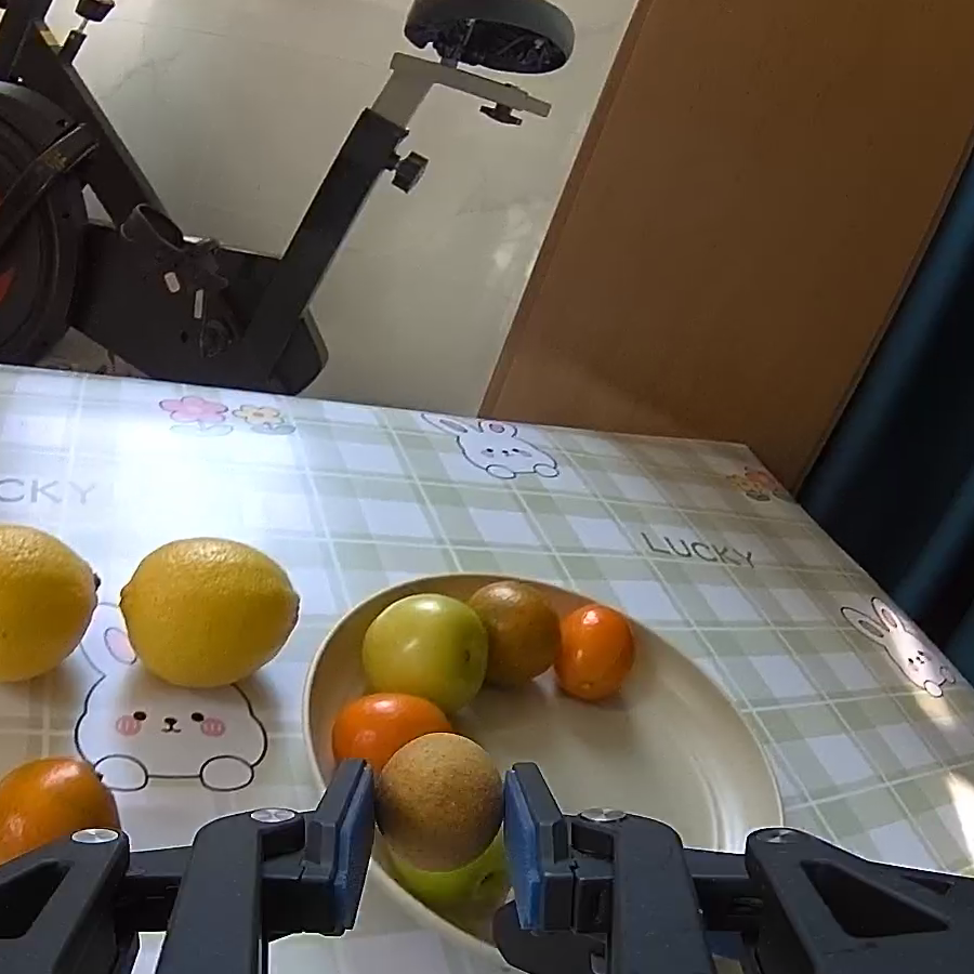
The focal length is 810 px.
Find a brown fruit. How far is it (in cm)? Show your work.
Position in the image: (518, 616)
Edges: (505, 580), (530, 680)
Span in the image = √((530 − 505)² + (680 − 580)²) = 103 px
Physical span ≈ 4.1 cm
Distance from the camera = focal length × physical span / span in the image = 810 × 4.1 / 103 = 32.2 cm
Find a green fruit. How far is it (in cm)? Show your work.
Position in the image: (423, 645)
Edges: (367, 631), (486, 666)
Span in the image = √((486 − 367)² + (666 − 631)²) = 124 px
Physical span ≈ 4.5 cm
Distance from the camera = focal length × physical span / span in the image = 810 × 4.5 / 124 = 29.4 cm
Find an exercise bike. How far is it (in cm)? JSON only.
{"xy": [8, 157], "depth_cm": 90.0}
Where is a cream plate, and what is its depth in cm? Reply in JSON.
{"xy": [669, 753], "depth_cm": 33.1}
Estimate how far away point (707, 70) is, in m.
0.52
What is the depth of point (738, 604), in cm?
45.7
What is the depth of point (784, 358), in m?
0.64
